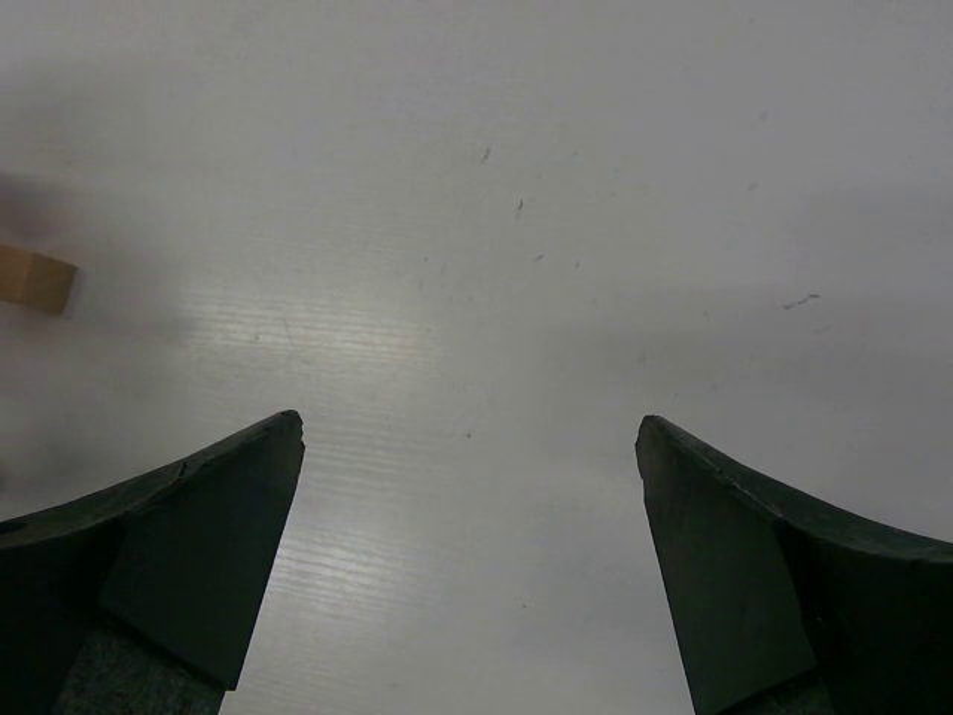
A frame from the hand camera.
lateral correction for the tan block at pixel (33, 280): left
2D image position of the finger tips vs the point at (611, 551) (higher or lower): higher
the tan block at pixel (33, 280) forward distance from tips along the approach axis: 144 mm
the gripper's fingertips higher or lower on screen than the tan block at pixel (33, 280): lower
